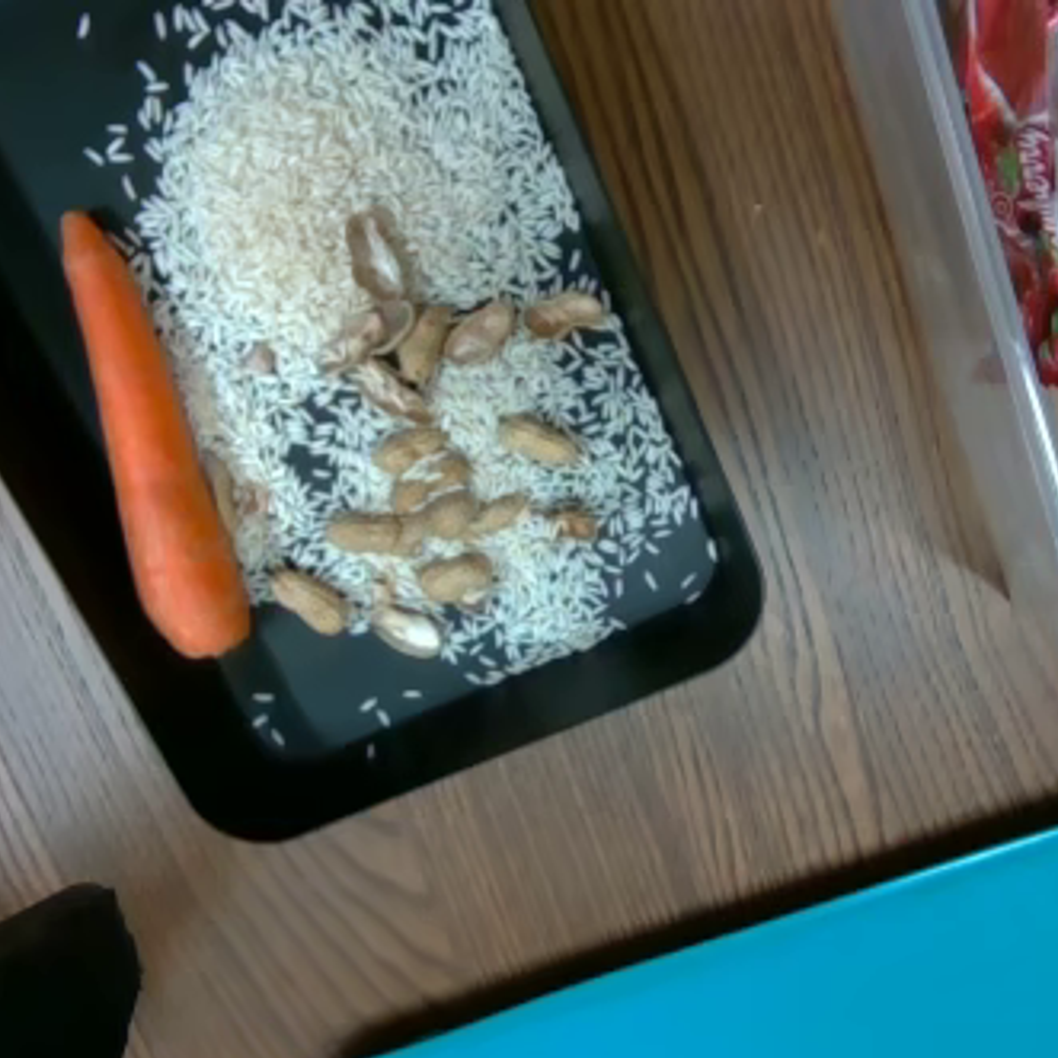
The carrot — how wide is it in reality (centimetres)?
Around 2.2cm across.
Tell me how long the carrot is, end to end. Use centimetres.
Looks like 13.4cm.
